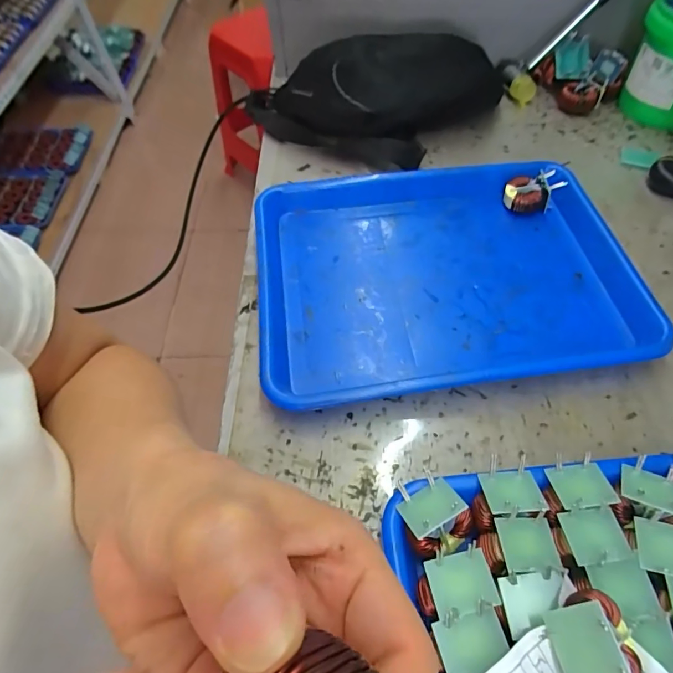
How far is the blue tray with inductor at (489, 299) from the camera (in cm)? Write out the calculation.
Edges: (260, 367), (672, 328)
Physical size ≈ 38.9 cm
Size in the image = √((672 - 260)² + (367 - 328)²) = 414 px
Focal length ≈ 440 px
Depth = focal length · physical size / size in the image = 440 · 38.9 / 414 = 41.3 cm
